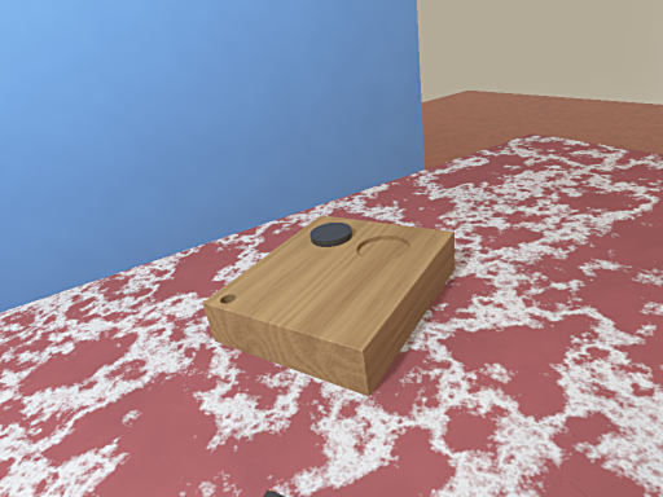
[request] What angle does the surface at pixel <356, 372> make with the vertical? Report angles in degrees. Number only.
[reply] 0
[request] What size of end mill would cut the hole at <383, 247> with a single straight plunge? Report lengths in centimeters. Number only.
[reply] 5
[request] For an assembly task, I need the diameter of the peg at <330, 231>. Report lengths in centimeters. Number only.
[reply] 4
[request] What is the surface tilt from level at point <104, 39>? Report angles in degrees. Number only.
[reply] 90
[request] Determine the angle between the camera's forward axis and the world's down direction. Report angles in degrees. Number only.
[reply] 63
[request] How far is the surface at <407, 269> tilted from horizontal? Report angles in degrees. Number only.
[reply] 0
